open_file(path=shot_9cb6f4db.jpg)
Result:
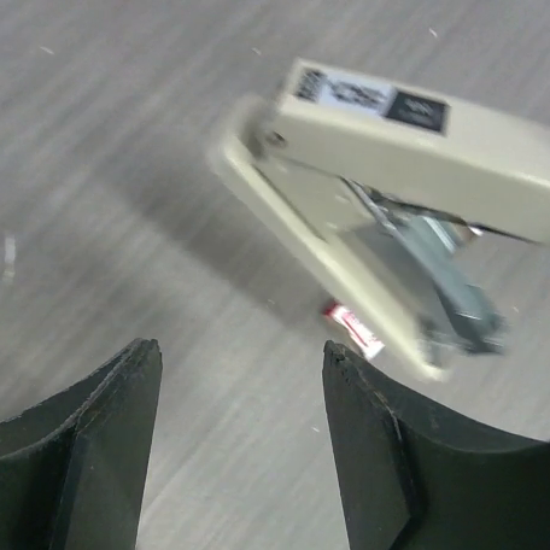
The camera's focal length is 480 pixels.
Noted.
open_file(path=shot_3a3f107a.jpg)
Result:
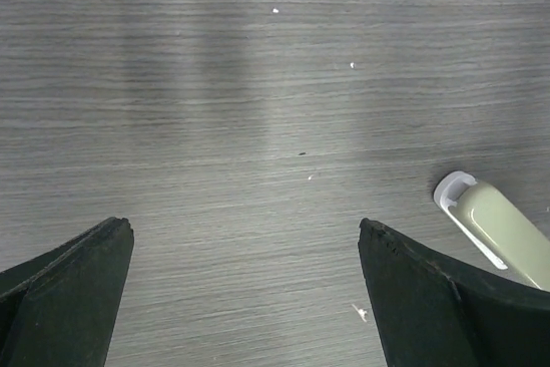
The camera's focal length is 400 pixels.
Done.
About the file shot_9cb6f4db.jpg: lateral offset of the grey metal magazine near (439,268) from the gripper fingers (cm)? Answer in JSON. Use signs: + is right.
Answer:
{"right_cm": 6.4}
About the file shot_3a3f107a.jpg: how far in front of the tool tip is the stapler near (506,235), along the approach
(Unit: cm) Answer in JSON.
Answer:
{"answer_cm": 4.6}
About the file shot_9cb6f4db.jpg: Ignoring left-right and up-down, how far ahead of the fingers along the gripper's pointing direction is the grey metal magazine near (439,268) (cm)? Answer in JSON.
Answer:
{"answer_cm": 2.1}
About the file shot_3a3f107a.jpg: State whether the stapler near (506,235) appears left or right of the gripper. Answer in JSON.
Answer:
{"answer": "right"}
